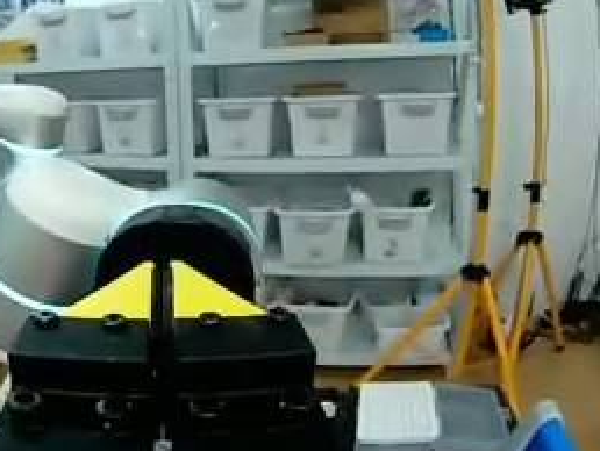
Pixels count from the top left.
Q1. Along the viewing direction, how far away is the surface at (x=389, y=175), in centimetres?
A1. 225.0 centimetres.

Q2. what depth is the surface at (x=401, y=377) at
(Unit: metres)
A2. 2.075 metres.

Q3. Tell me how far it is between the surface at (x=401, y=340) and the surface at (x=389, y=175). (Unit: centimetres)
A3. 76.6 centimetres.

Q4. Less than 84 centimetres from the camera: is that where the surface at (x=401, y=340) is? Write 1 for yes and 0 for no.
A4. 0

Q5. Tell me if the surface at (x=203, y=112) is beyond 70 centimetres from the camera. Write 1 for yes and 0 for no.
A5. 1

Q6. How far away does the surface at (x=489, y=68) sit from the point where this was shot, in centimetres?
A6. 156.8 centimetres.

